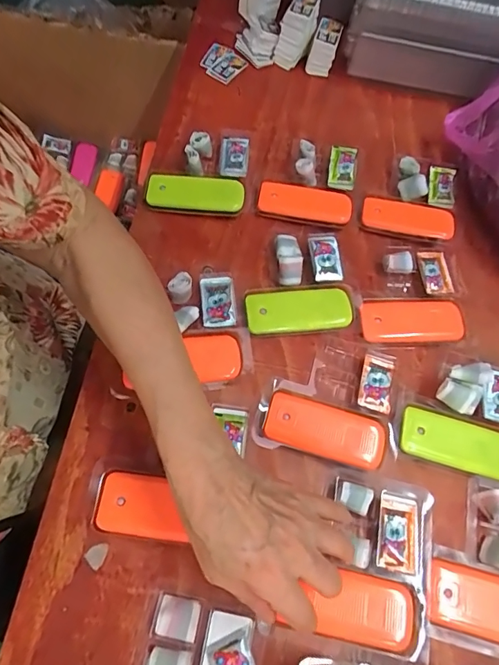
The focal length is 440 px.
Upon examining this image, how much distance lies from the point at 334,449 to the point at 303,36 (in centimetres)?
54.8

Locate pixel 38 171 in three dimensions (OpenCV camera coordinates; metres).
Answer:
(-0.126, -0.096, 0.262)

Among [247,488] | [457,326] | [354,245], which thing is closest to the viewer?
[247,488]

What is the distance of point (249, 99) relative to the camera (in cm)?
59.7

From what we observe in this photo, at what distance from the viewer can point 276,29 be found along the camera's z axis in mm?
587

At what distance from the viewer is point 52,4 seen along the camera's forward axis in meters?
1.122

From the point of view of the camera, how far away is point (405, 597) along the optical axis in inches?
13.15

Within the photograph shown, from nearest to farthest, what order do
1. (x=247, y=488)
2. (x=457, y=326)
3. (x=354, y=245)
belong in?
(x=247, y=488) < (x=457, y=326) < (x=354, y=245)

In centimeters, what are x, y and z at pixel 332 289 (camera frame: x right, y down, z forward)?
(8.5, -4.4, 44.7)

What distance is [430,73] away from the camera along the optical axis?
61.0cm

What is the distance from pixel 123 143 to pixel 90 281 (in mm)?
686

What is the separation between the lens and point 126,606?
32.7cm

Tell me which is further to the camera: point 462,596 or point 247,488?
point 462,596

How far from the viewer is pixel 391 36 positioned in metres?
0.569

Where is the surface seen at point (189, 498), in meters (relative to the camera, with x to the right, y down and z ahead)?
(-0.038, 0.105, 0.279)

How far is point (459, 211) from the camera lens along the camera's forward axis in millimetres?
549

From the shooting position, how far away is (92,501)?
1.161ft

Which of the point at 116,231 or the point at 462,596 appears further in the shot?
the point at 462,596

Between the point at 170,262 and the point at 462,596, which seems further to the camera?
the point at 170,262

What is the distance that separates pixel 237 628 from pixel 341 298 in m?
0.295

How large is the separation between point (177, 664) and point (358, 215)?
1.481ft

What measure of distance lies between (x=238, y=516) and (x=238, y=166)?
1.251ft

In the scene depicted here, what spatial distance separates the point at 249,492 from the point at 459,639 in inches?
8.32
